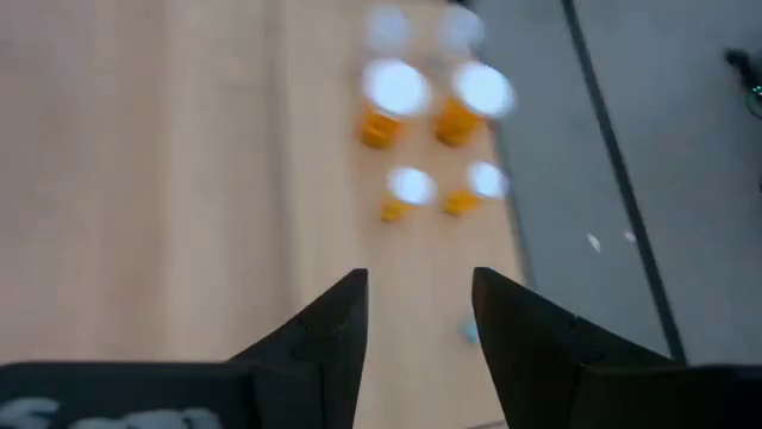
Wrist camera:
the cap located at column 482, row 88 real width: 5 cm
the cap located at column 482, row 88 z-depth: 30 cm
